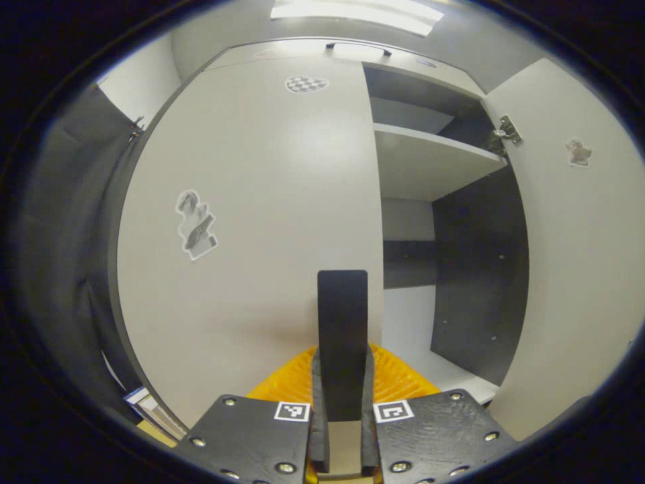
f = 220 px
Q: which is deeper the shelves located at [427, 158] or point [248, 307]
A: The shelves located at [427, 158]
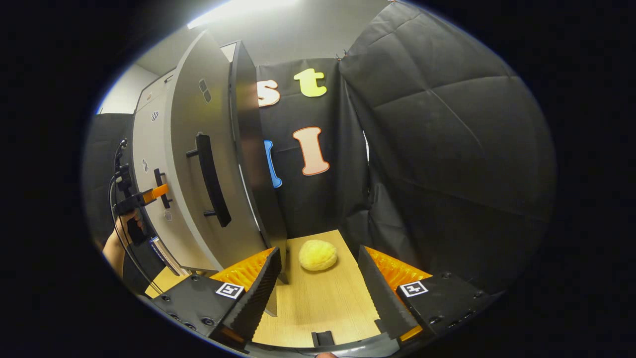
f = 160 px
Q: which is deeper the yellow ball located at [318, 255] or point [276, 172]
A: Point [276, 172]
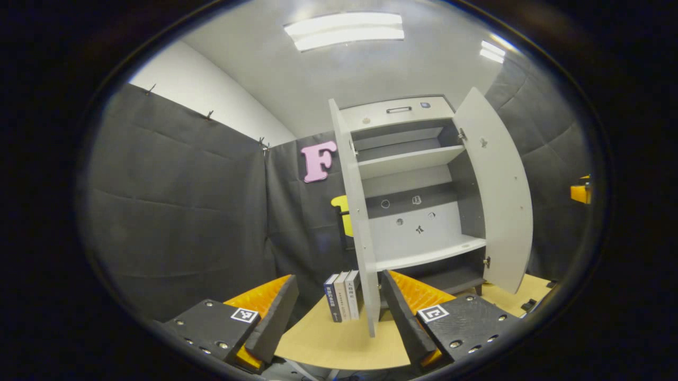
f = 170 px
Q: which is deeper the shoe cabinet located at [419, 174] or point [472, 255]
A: The shoe cabinet located at [419, 174]
